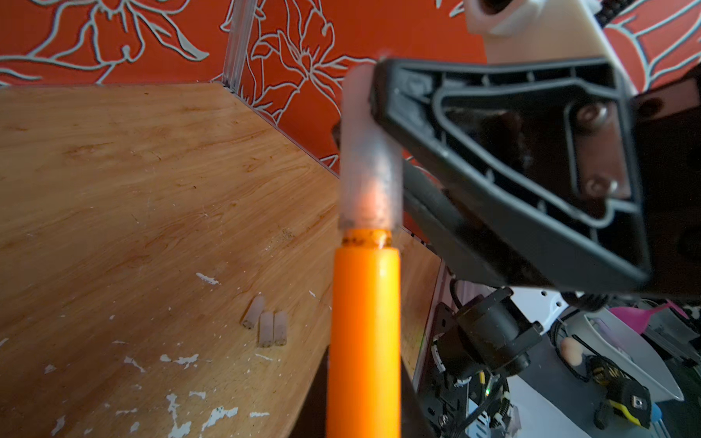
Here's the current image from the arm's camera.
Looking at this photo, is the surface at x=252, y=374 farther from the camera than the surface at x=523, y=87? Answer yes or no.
Yes
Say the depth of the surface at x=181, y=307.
I'd say 305 mm.
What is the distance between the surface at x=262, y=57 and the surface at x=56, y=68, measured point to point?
The distance is about 399 mm.
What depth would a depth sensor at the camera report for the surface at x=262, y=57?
Somewhere near 693 mm.
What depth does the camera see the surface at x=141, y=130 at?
452 mm.
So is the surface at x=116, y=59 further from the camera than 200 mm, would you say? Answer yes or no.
Yes
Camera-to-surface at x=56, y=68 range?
Roughly 444 mm from the viewpoint.
